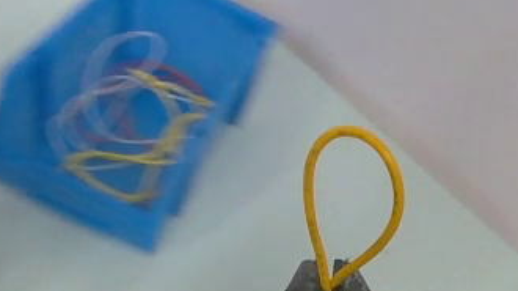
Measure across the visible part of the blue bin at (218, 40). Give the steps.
True size ≈ 15.7 cm
Opposite edges: (32, 49), (213, 140)
Size in the image = √((213 − 32)² + (140 − 49)²) = 203 px
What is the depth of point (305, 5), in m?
0.721
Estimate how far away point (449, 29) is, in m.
0.626
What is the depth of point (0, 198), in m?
0.510
